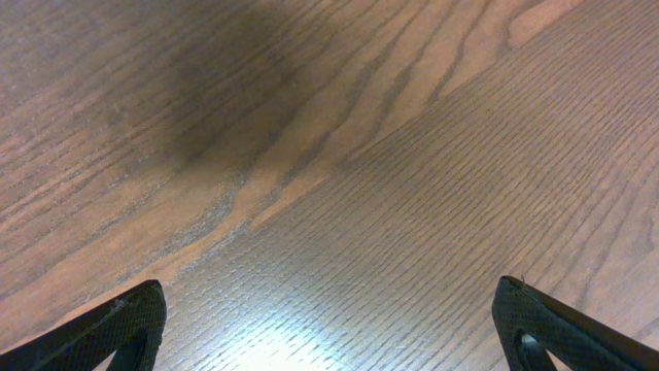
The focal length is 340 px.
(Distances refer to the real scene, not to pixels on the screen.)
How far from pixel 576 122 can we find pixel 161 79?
284mm

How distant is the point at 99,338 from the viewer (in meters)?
0.070

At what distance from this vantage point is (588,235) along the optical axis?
0.770 ft

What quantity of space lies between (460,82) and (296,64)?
11.3cm

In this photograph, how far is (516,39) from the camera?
0.780ft

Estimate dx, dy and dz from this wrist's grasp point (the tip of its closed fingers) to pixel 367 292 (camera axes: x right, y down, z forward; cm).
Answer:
(2.6, 3.3, 11.5)

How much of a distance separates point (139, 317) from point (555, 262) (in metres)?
0.253

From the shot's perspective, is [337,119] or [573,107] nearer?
[337,119]

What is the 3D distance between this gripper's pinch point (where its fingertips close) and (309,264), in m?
0.112

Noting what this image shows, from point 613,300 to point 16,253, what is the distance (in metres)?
0.380

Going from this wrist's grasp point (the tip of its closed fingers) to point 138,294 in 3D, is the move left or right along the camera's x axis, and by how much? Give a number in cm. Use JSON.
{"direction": "left", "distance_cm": 4.7}

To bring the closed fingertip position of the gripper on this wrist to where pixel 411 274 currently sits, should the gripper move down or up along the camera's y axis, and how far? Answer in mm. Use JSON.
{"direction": "down", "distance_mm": 23}

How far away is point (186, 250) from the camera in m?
0.196

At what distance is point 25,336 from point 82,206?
2.96 inches

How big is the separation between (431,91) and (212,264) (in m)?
0.179

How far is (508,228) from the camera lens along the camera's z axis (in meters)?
0.226

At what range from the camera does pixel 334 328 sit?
0.205 meters

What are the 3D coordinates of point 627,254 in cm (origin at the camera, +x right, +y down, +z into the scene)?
(21.7, 5.0, 23.8)

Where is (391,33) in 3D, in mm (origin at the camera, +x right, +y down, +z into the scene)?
(44, -101, 224)

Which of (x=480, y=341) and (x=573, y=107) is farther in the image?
(x=573, y=107)

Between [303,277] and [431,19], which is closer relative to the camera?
[303,277]

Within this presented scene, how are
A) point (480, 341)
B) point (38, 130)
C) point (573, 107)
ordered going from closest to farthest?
point (38, 130) < point (480, 341) < point (573, 107)

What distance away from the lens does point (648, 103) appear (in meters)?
0.250

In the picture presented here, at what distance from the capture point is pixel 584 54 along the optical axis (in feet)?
0.804

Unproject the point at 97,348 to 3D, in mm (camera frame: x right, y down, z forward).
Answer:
(-49, 35, 70)

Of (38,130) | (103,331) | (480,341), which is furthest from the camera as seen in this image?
(480,341)

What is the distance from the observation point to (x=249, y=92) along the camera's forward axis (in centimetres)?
20.8
